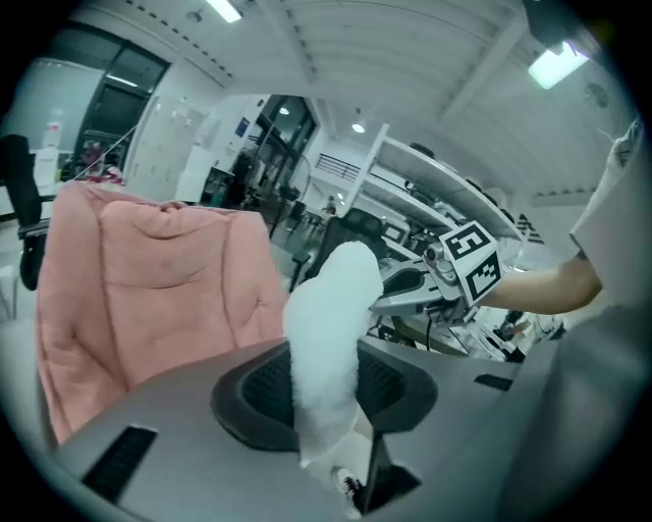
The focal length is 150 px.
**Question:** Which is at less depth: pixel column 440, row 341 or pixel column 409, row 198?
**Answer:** Pixel column 440, row 341

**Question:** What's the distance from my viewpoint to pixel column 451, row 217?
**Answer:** 128.7 centimeters

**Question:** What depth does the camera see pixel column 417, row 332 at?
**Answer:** 72.2 centimeters

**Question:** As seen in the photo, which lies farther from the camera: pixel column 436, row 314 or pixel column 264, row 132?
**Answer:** Pixel column 264, row 132

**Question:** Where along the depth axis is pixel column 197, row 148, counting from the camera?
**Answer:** 182.6 centimeters

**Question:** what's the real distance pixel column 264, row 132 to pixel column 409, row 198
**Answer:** 491.9 centimeters

